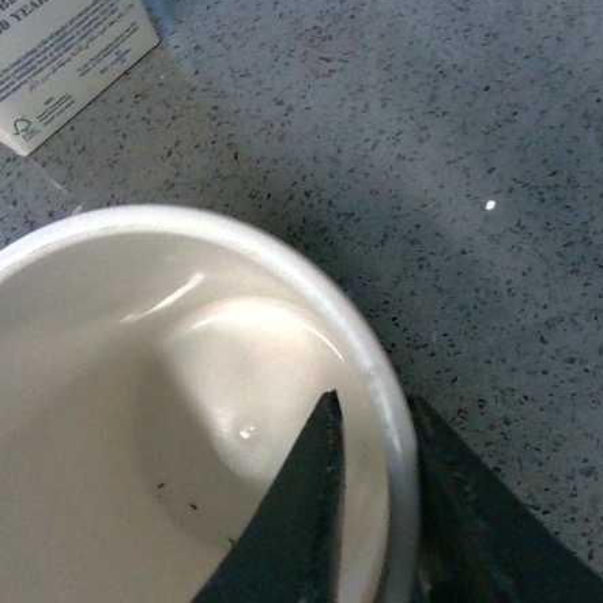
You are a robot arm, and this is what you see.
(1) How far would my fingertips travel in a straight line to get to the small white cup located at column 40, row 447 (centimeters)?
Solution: 7
